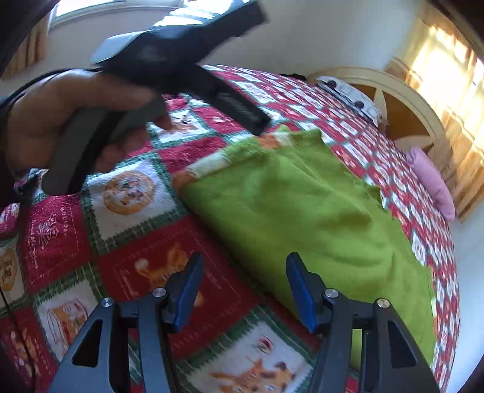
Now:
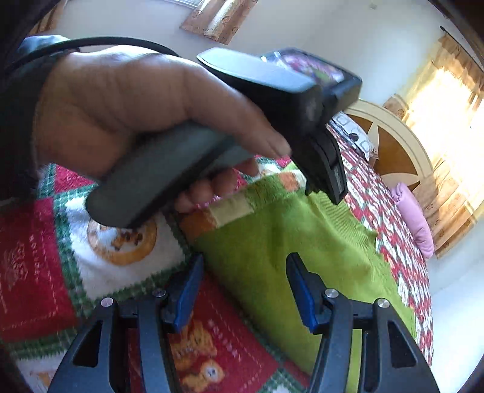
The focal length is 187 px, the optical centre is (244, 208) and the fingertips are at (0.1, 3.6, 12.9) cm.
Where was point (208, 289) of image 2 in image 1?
[199, 232]
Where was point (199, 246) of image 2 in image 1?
[186, 197]
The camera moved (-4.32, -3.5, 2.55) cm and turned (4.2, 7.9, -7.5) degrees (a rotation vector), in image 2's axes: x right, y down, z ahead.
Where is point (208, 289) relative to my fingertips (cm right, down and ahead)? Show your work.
In image 1: (199, 232)
Lens distortion: too large to triangulate
Depth ≈ 11.0 cm
Right of the camera ≈ -2.3 cm
Down from the camera ≈ 5.2 cm
From the fingertips = (right, down, depth) − fingertips = (-2.3, 5.2, 11.0) − (0.1, 3.6, 12.9) = (-2.4, 1.6, -1.9) cm
Would closing now pinch that exact spot? maybe
